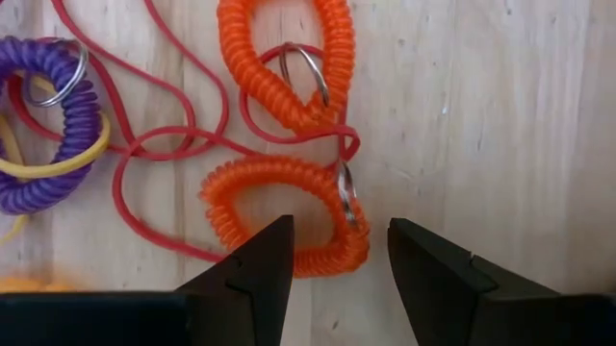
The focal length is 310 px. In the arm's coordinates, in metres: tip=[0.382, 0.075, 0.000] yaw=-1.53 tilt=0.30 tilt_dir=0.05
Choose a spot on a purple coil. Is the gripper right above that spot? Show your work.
Purple coil: pixel (48, 125)
Spot straight below the gripper: (339, 227)
Error right in the picture ≈ -0.094 m
Error up in the picture ≈ 0.035 m
Picture right, in the arm's axes = (cos(yaw), sin(yaw)) = (cos(-1.53), sin(-1.53)) = (0.041, -0.999)
Picture up, in the arm's axes = (-sin(yaw), cos(yaw)) = (0.999, 0.041)
Move = error right * picture right + error up * picture up = -0.094 * (0.041, -0.999) + 0.035 * (0.999, 0.041) = (0.031, 0.095) m
Target = tip + move = (0.382, 0.075) + (0.031, 0.095) = (0.413, 0.170) m
Distance to move = sqrt(0.031^2 + 0.095^2) = 0.100 m
Lined up (within 0.02 m)? 0.100 >= 0.02, so no
